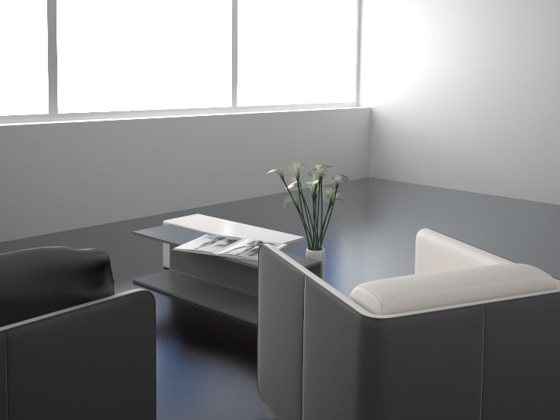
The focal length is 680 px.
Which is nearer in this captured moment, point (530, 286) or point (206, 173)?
point (530, 286)

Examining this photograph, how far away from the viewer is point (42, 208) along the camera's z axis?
5.48m

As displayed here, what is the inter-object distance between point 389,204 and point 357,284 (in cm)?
259

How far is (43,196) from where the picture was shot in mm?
5461

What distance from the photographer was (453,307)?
195cm

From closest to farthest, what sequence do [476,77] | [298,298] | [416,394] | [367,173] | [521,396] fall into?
[416,394] < [521,396] < [298,298] < [476,77] < [367,173]

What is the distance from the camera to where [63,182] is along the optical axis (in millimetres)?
5560

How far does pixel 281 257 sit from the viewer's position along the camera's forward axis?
2451 mm

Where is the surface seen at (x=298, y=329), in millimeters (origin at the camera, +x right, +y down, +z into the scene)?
(65, 391, 2328)

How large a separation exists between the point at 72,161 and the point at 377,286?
4121 mm

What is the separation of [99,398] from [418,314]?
3.07 ft

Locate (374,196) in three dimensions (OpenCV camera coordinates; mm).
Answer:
(1004, -148, 7206)

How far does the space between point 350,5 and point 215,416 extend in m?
6.55

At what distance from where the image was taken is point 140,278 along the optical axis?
14.3 ft

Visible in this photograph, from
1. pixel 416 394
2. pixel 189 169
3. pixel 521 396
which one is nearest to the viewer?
pixel 416 394

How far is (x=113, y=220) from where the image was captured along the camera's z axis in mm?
5943

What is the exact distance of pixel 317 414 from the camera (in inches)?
87.4

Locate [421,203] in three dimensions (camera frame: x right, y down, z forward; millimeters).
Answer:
(1434, -69, 6851)

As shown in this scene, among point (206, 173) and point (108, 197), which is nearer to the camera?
point (108, 197)

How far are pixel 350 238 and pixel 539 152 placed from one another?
2.68 meters

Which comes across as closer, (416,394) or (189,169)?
(416,394)

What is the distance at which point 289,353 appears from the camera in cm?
242

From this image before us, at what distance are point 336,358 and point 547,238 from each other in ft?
12.9
